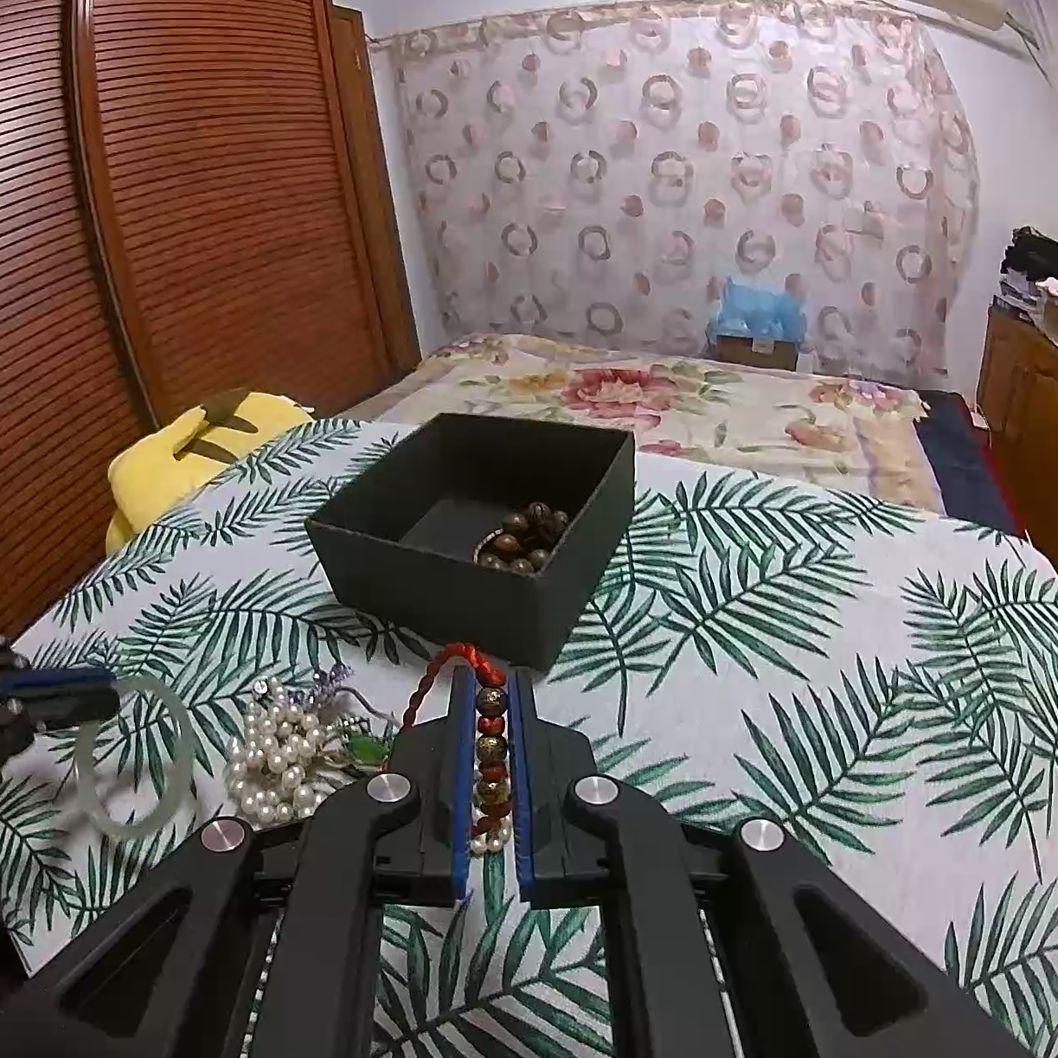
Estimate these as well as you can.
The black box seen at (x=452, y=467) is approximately 144mm in width.
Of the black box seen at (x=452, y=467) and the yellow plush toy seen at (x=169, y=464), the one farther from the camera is the yellow plush toy.
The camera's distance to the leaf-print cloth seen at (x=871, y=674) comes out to 193mm.
